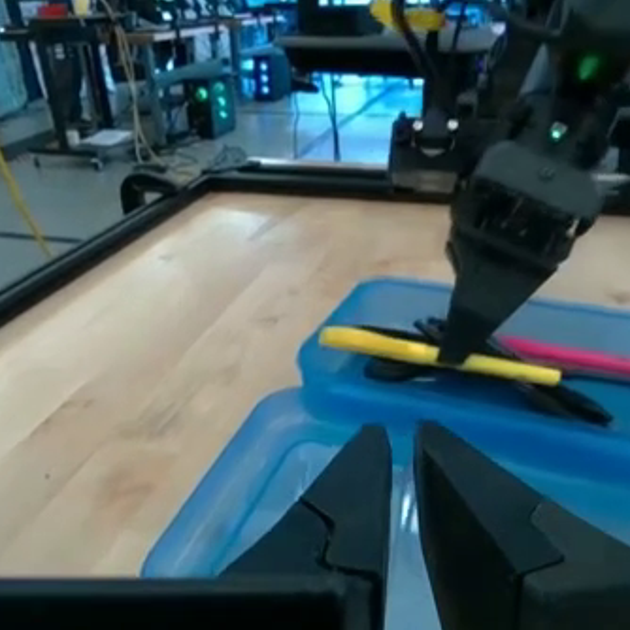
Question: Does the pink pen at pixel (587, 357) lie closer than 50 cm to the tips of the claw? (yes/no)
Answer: Yes

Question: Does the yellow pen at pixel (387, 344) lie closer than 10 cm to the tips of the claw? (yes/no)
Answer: No

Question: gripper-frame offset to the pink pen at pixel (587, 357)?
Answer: 14.8 cm right, 9.1 cm down, 26.3 cm forward

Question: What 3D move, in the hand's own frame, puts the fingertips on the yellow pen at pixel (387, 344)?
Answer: 1.8 cm right, 7.1 cm down, 23.5 cm forward

